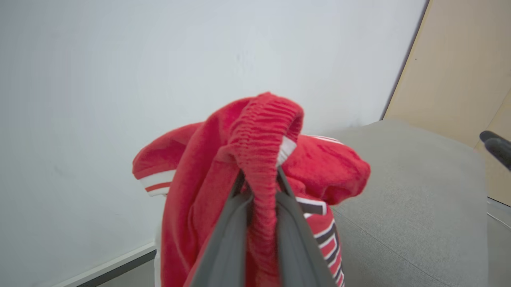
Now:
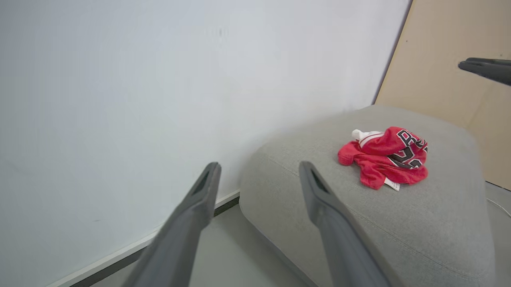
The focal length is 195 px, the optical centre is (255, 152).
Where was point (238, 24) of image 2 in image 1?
[253, 49]
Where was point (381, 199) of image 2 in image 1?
[379, 213]
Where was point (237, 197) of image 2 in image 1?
hidden
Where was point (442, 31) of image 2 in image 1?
[450, 50]
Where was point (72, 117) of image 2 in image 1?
[109, 129]
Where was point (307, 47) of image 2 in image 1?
[317, 67]
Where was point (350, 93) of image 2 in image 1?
[359, 108]
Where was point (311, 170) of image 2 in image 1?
moved
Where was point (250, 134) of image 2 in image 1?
hidden
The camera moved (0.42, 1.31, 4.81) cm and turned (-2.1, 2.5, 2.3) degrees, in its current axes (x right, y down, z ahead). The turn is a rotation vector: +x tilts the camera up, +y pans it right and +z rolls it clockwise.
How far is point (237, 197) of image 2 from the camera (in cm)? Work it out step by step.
Match in image 1: hidden, so can't triangulate
Depth ≈ 79.1 cm
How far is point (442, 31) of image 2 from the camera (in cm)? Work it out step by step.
Match in image 1: (450, 50)
Lens distortion: too large to triangulate
Depth ≈ 98.6 cm
